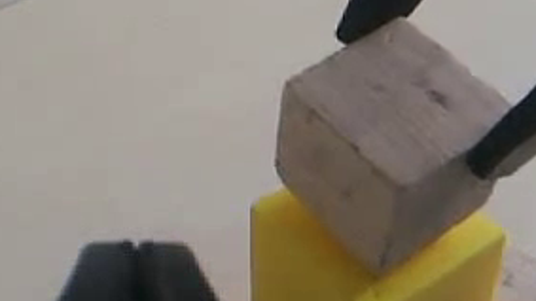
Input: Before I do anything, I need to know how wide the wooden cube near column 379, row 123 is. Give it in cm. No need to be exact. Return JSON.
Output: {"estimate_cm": 7}
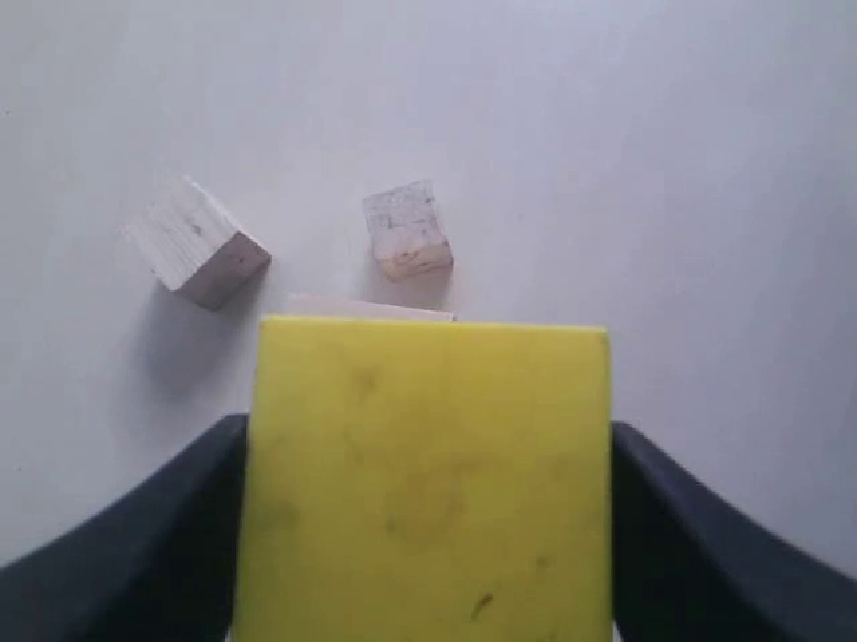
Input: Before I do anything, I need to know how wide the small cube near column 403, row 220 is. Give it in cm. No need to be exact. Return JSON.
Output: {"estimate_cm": 4}
